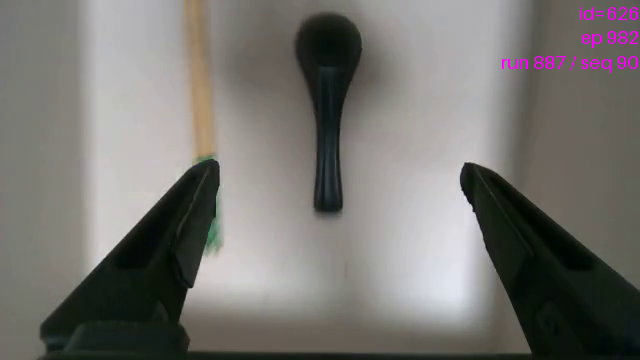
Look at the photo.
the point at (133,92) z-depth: 26 cm.
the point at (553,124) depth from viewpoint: 20 cm.
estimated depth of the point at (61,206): 23 cm.
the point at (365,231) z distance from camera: 26 cm.
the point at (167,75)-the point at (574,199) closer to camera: The point at (574,199).
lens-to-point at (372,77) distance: 24 cm.
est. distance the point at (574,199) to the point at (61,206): 33 cm.
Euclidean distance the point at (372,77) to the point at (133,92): 19 cm.
